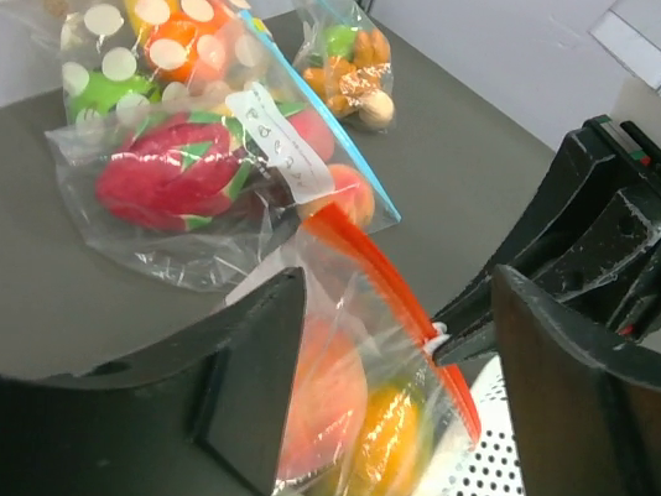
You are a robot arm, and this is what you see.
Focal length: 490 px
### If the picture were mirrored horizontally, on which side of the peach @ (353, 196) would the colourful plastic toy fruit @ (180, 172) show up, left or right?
right

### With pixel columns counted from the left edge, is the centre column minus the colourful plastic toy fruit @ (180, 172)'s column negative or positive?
positive

